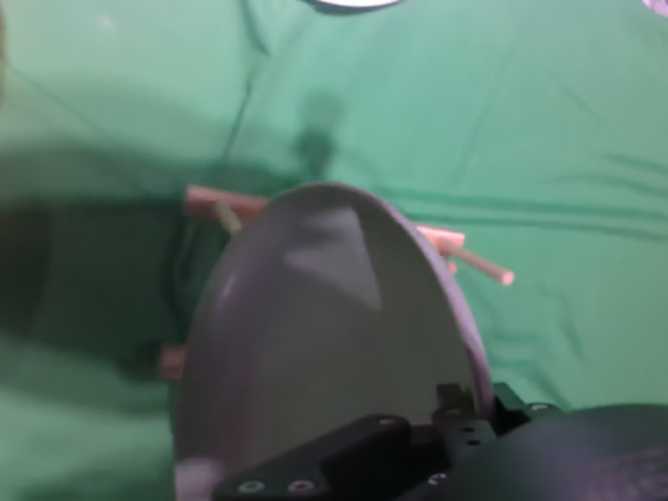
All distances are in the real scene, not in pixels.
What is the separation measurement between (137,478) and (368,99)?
12.66 inches

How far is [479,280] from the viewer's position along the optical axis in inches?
20.28

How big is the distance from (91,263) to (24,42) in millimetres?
138

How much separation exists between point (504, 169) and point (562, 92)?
7.6 centimetres

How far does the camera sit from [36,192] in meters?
0.401

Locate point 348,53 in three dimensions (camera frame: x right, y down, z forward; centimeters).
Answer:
(1.0, -13.6, 43.5)

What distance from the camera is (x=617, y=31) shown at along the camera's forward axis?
494 mm

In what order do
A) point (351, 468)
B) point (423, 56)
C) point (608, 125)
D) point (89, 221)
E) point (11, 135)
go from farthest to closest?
point (608, 125)
point (423, 56)
point (89, 221)
point (11, 135)
point (351, 468)

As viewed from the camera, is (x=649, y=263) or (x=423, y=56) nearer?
(x=423, y=56)

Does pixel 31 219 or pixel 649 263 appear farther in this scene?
pixel 649 263

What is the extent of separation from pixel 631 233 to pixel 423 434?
0.489 metres

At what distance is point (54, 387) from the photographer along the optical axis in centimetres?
43.5

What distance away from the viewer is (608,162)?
1.716ft

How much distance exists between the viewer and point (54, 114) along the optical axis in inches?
15.44

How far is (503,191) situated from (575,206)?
7.4 cm

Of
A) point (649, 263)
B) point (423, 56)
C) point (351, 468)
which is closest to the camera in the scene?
point (351, 468)

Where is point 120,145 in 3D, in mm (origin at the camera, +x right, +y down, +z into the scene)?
(-135, -66, 407)

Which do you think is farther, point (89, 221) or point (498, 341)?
point (498, 341)

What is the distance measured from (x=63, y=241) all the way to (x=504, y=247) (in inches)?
12.97

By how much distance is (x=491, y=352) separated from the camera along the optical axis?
1.769 feet

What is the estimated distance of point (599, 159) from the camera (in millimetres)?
519

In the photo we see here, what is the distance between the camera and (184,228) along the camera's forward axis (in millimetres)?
433

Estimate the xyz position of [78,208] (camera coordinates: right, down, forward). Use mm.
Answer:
(-161, -27, 410)
